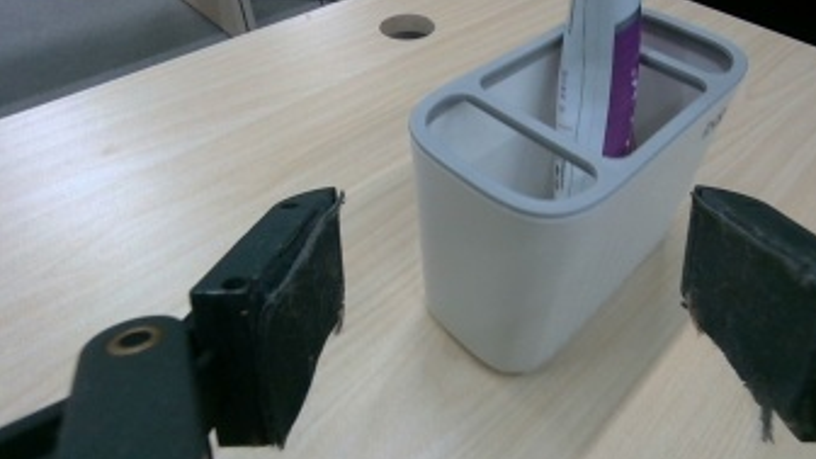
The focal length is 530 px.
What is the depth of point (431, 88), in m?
0.402
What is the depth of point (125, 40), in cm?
166.7
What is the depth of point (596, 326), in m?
0.257
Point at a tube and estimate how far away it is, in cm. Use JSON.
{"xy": [603, 1], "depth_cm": 20.8}
